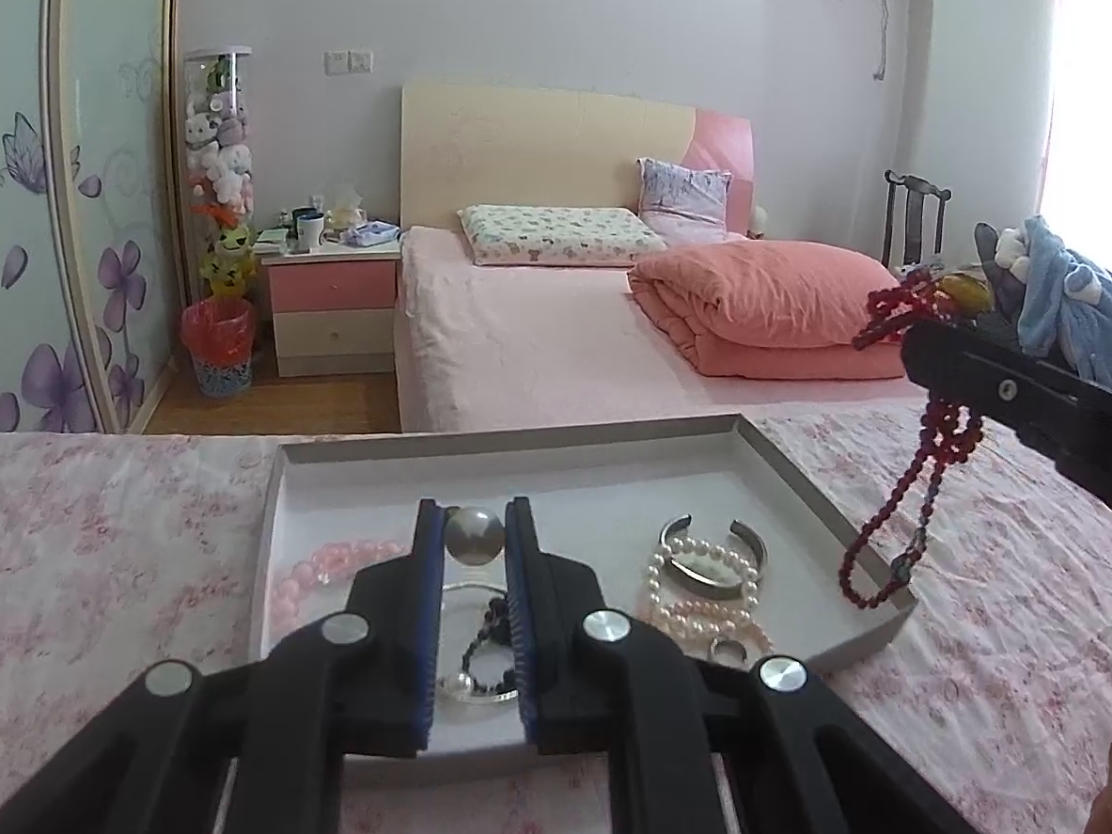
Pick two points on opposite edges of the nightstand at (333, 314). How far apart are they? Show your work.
Real size ≈ 45.7 cm
Edge pixels: (329, 243), (337, 373)
Size in pixels = √((337 - 329)² + (373 - 243)²) = 130 px
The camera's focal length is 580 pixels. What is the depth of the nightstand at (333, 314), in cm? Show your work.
Distance from the camera = focal length · real size / size in pixels = 580 · 45.7 / 130 = 203.9 cm
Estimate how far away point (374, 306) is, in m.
1.93
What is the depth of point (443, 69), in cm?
193.9
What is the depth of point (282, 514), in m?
0.32
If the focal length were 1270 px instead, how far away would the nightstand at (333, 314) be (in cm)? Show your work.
Distance from the camera = focal length · real size / size in pixels = 1270 · 45.7 / 130 = 446.5 cm
